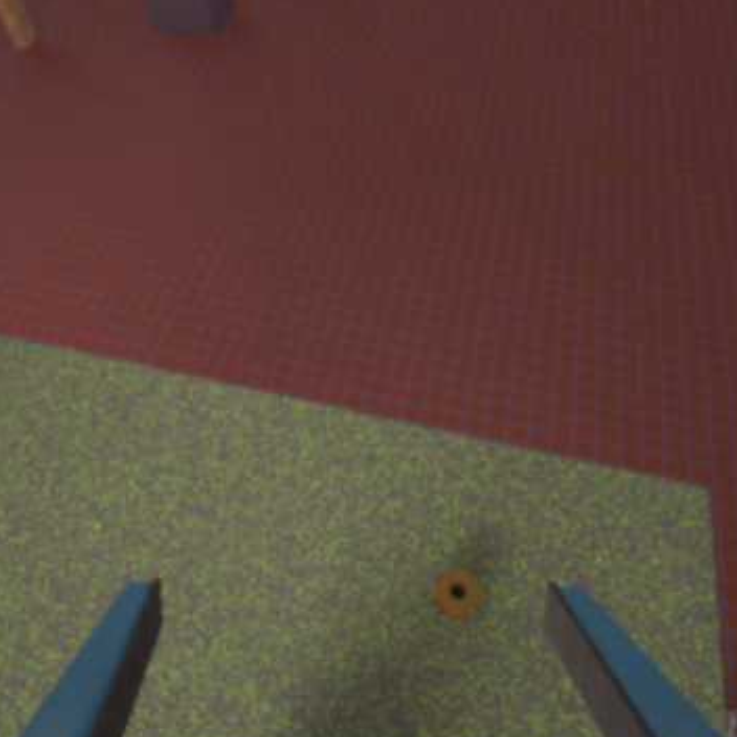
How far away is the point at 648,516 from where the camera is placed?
37.0cm

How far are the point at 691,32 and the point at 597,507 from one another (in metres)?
2.153

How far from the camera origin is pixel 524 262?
1.451 m

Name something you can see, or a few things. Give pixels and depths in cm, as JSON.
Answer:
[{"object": "gear", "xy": [453, 604], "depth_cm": 32.8}]

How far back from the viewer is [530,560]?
0.356m

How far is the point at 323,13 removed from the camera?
209.8 centimetres

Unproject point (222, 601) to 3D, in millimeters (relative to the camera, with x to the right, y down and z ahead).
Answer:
(-84, 133, 341)

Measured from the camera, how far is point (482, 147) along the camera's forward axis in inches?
66.16

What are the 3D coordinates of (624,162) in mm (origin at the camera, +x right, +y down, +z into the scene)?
(674, -549, 1637)

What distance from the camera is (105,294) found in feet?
4.624

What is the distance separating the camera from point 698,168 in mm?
1619

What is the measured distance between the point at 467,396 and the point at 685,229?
2.372ft

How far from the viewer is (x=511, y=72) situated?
6.139 ft
